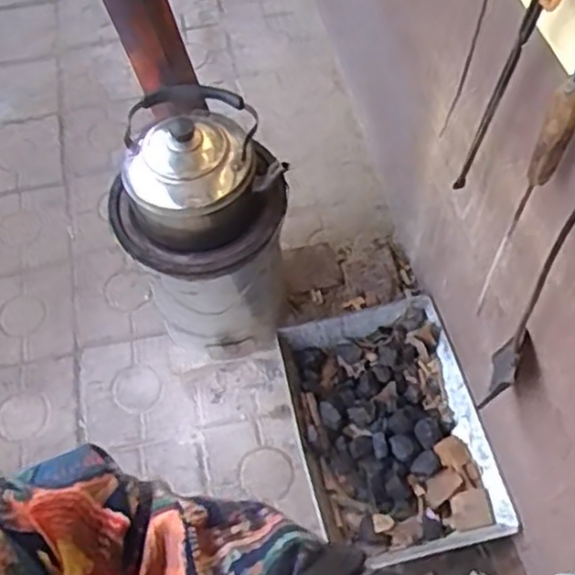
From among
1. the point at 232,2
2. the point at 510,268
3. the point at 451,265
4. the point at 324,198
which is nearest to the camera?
the point at 510,268

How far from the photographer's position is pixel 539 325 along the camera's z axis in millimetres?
991

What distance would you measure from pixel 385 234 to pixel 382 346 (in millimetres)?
316

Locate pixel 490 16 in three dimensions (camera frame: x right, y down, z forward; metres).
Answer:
(0.253, -0.337, 0.881)

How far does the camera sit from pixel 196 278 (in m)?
1.158

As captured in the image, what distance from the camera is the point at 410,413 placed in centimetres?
138.3

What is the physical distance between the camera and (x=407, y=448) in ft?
4.437

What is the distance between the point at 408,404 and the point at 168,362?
493mm

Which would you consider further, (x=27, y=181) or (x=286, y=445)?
(x=27, y=181)

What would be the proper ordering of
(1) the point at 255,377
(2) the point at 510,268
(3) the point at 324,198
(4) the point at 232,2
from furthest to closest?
(4) the point at 232,2 → (3) the point at 324,198 → (1) the point at 255,377 → (2) the point at 510,268

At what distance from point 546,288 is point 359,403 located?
55.0cm

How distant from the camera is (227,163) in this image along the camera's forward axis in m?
1.067

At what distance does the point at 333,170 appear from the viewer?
1.725 meters

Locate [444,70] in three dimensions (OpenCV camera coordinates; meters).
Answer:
(0.245, -0.337, 1.102)

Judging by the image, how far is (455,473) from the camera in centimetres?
131.0

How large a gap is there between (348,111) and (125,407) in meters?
0.902

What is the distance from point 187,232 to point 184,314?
20.8 cm

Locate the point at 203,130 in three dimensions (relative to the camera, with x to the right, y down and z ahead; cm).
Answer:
(-12.9, -24.2, 109.2)

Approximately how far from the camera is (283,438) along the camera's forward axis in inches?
55.59

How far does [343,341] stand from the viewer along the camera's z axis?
145.1 cm

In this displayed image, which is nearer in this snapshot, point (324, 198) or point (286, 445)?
point (286, 445)

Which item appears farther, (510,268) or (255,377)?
(255,377)

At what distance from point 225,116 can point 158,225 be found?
0.654 ft
